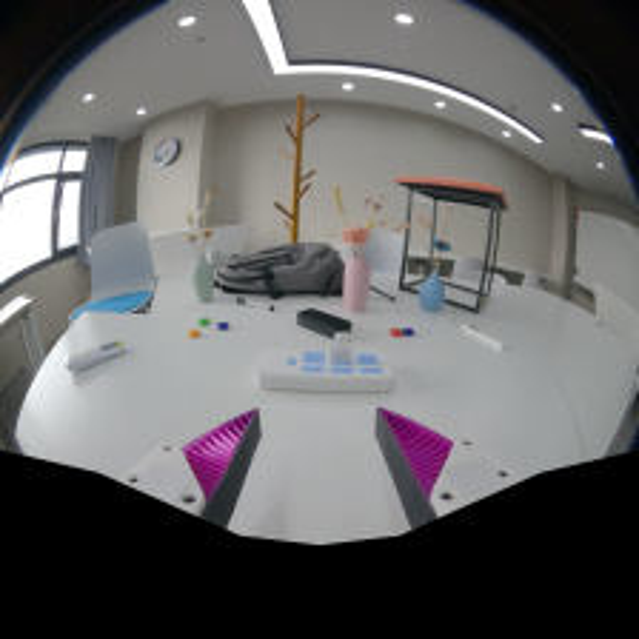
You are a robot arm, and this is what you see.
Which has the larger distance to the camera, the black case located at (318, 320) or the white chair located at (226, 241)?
white chair
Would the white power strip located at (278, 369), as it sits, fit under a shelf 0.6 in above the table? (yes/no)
No.
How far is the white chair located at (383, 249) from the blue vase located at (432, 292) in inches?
40.8
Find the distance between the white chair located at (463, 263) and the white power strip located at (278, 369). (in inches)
97.5
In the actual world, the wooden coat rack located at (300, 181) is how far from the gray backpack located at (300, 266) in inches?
30.2
